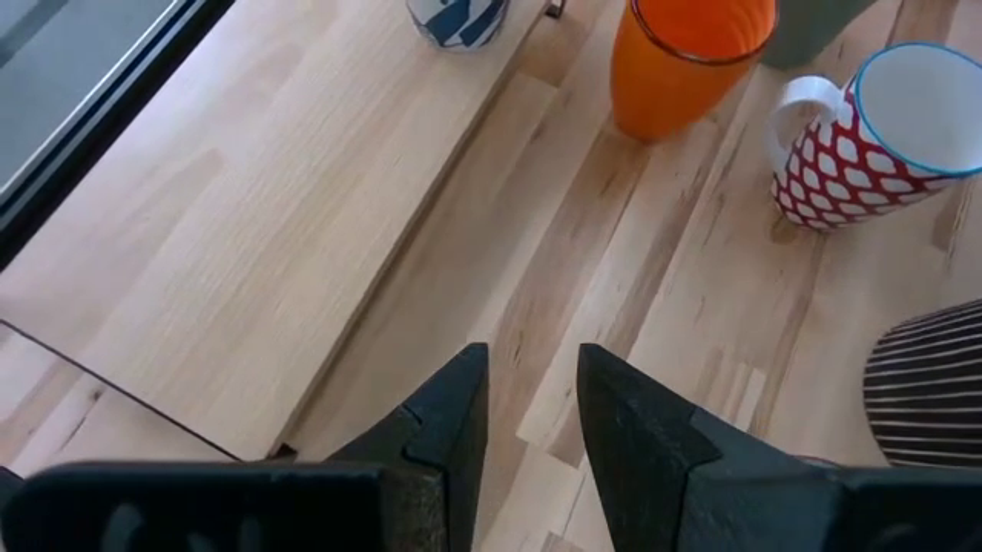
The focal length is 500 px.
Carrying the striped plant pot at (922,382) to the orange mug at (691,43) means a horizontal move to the left in the frame.
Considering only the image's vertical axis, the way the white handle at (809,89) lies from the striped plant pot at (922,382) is up.
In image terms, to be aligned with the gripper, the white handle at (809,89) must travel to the left.
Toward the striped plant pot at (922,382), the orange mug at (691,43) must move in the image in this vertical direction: down.
